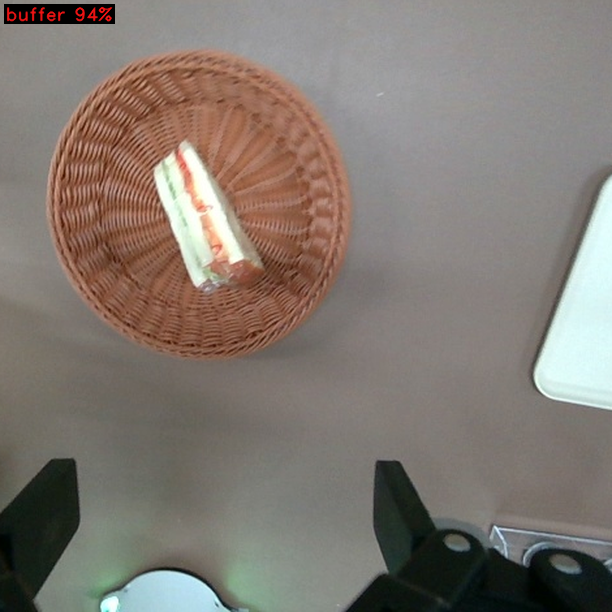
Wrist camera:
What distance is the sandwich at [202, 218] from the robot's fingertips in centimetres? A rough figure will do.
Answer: approx 31 centimeters
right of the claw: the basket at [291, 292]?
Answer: Yes
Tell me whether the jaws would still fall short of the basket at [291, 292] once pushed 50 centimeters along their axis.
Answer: No
